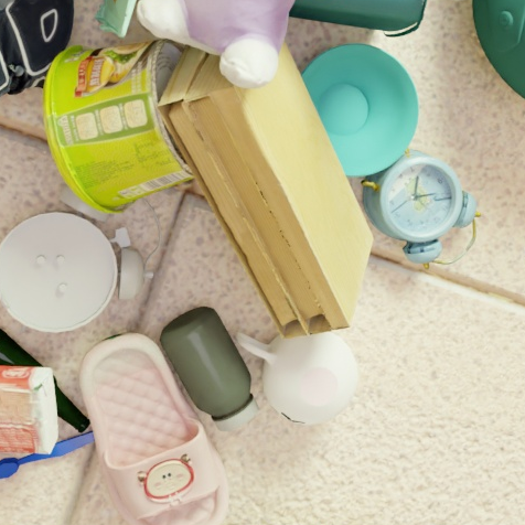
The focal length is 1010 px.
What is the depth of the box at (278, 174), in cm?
85.6
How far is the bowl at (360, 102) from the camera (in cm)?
94.6
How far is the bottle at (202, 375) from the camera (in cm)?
93.6
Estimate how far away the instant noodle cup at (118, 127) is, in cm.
84.9
